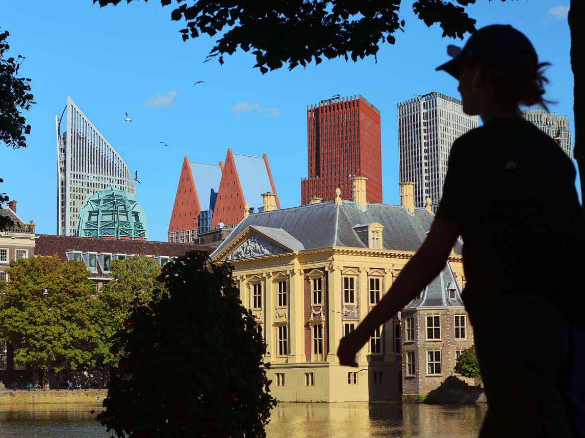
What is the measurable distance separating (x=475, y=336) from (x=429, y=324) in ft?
172

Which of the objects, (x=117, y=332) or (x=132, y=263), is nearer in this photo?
(x=117, y=332)

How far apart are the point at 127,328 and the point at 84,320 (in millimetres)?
56375

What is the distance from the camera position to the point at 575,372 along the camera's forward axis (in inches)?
121

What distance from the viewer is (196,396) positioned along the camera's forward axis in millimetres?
9389

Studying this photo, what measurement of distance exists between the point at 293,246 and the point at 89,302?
15.3m

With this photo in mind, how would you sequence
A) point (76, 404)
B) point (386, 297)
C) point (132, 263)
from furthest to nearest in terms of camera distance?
point (132, 263)
point (76, 404)
point (386, 297)

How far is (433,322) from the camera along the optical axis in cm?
5460

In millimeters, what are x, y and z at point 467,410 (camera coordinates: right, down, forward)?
(8024, 8784, 43823)

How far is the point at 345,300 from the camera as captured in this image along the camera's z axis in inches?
2375

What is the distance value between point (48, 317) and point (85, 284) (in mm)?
4235

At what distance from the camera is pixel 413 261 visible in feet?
10.6

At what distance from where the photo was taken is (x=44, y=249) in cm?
7966

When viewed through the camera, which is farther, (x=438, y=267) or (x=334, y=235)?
(x=334, y=235)

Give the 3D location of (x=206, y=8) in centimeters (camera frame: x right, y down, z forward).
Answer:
(-94, -230, 1043)

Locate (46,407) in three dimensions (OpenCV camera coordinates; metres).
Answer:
(-13.46, 10.35, 52.29)

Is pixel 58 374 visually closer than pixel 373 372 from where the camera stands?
No

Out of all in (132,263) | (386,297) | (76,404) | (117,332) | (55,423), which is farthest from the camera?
(132,263)

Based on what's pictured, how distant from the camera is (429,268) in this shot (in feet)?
10.5

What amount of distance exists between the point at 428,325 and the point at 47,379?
99.4ft

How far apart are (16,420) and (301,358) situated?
2679 centimetres

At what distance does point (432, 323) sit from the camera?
5470 cm

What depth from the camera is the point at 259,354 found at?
10.0m
